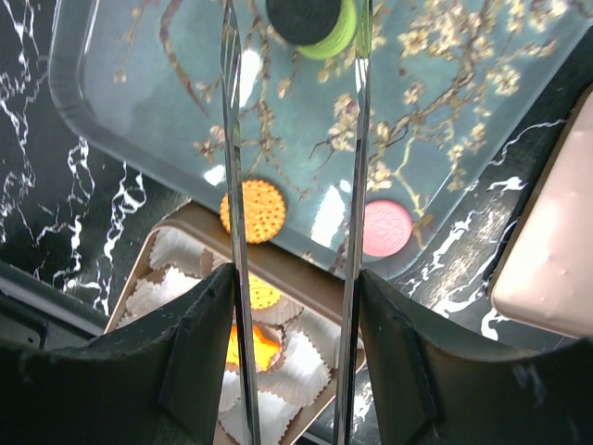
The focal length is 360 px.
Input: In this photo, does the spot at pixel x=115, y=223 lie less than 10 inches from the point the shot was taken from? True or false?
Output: False
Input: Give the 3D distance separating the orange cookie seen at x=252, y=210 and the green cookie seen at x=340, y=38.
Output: Close to 5.1 inches.
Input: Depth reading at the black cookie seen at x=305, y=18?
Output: 8.5 inches or so.
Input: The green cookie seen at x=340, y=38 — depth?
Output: Roughly 9.0 inches.
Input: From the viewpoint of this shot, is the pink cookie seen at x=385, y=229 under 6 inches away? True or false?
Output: False
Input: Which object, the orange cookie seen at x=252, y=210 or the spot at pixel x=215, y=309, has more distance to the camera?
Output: The orange cookie seen at x=252, y=210 sits farther back.
